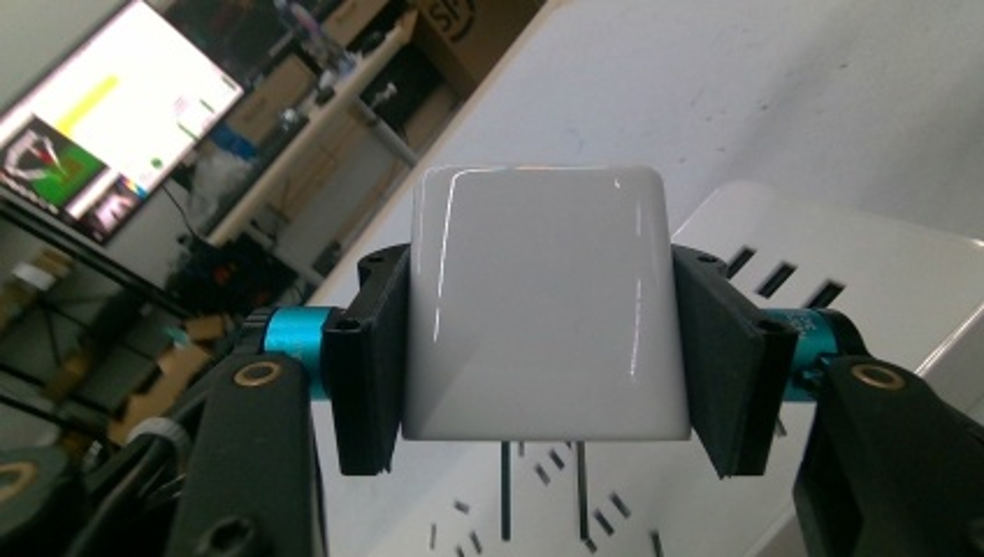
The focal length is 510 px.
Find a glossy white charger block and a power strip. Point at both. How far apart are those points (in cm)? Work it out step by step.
Glossy white charger block: at (544, 363), depth ≈ 7.4 cm
Power strip: at (892, 272), depth ≈ 12.5 cm
Gap across the image ≈ 9.3 cm
Depth gap = 12.5 − 7.4 = 5.1 cm
Straight-line distance = √(gap across the image² + depth gap²) = √(9.3² + 5.1²) = 10.6 cm
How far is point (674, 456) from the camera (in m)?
0.133
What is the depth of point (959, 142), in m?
0.165
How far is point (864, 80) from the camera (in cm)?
20.6
